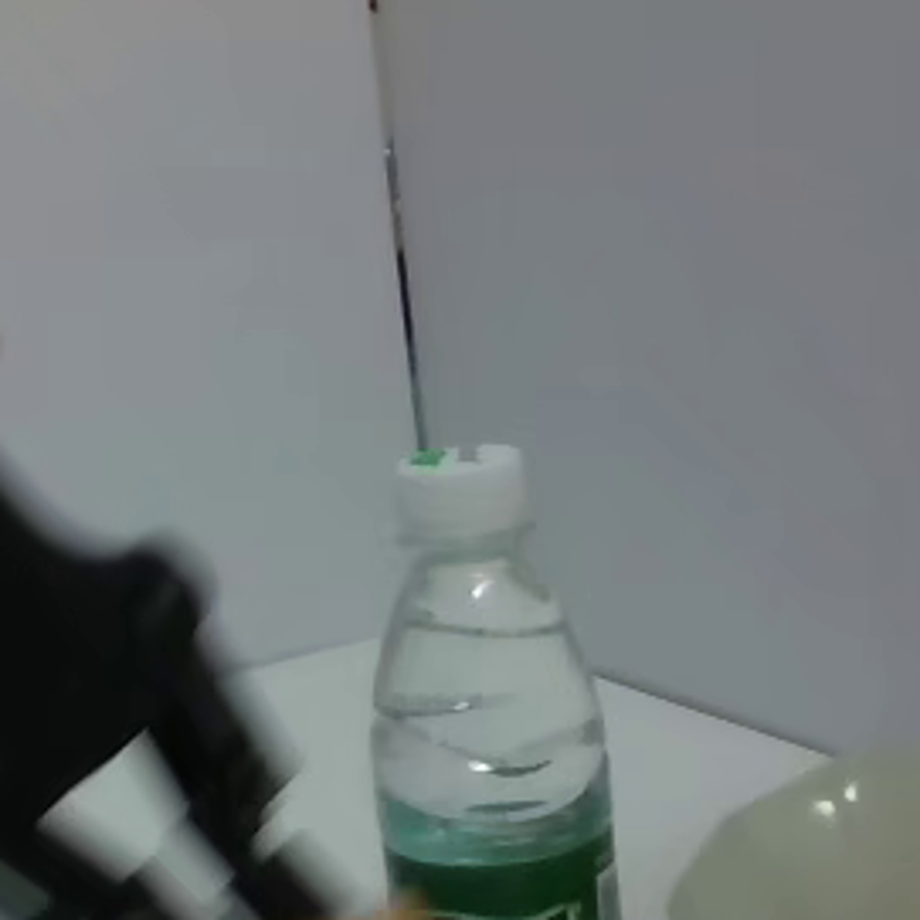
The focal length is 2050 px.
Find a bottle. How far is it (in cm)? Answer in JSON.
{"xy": [497, 853], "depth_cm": 50.6}
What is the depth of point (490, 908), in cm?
51.1
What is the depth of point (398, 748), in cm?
51.5
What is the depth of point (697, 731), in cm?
82.8
